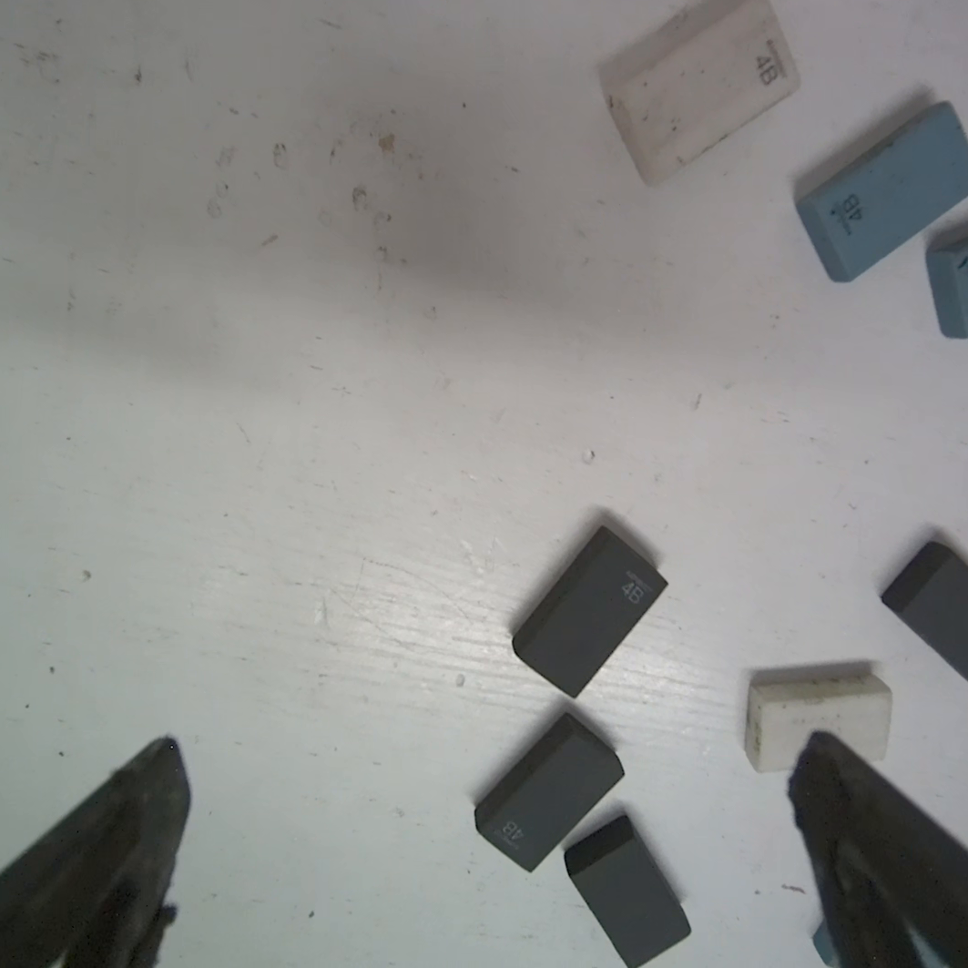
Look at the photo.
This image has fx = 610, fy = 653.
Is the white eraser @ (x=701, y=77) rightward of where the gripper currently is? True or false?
True

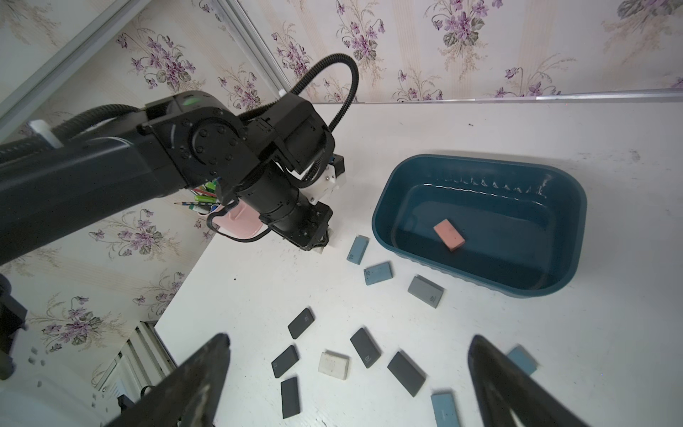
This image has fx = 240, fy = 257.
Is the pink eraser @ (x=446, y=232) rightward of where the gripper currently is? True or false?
True

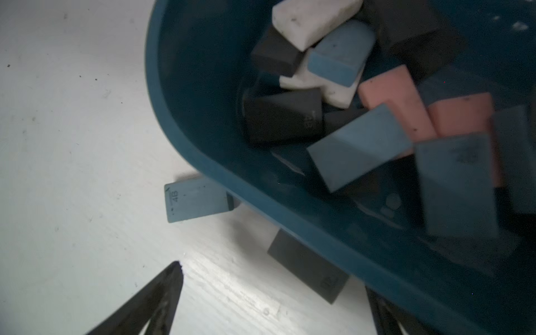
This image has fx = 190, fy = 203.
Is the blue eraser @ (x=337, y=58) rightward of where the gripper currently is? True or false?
True

